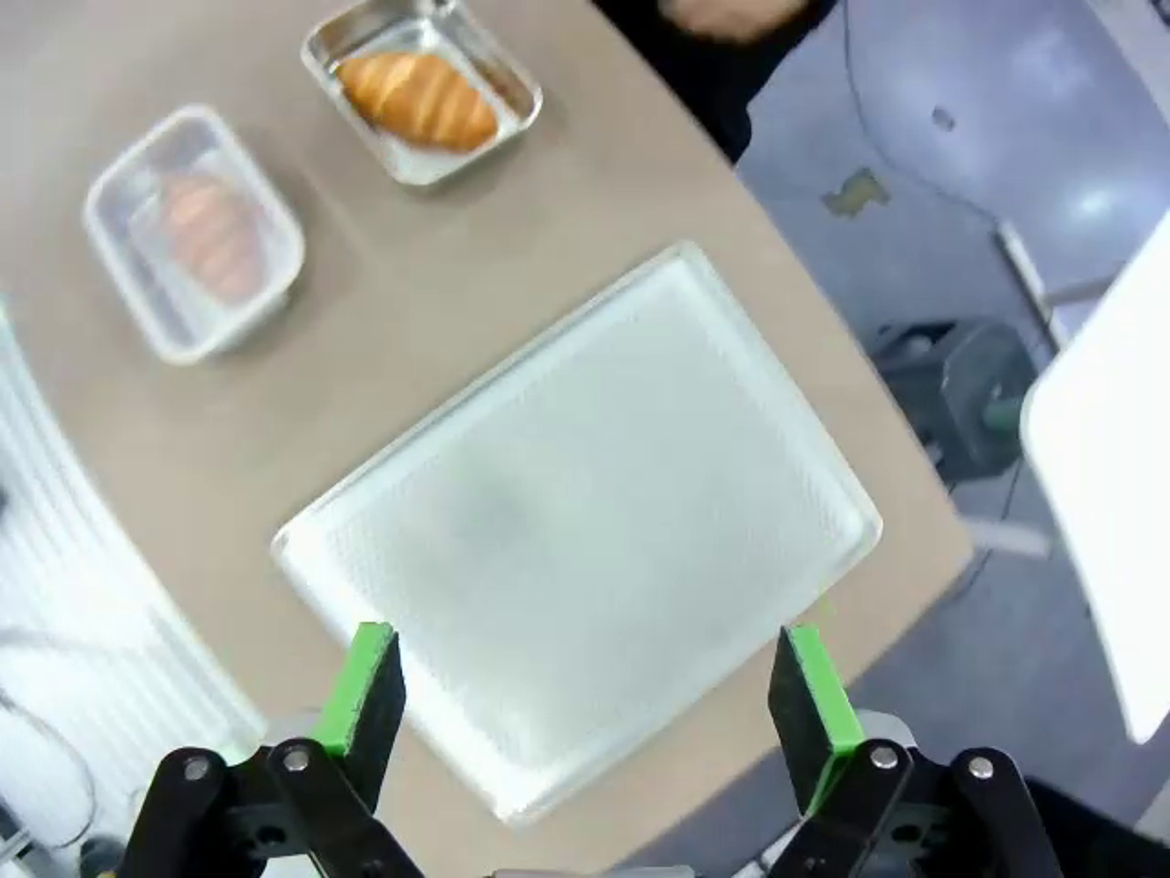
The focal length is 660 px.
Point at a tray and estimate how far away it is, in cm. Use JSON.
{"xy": [611, 520], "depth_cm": 50.8}
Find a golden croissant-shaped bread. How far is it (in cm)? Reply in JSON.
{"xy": [404, 92], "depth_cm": 43.7}
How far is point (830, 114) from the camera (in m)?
1.508
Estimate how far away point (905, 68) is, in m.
1.553
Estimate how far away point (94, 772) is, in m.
0.458
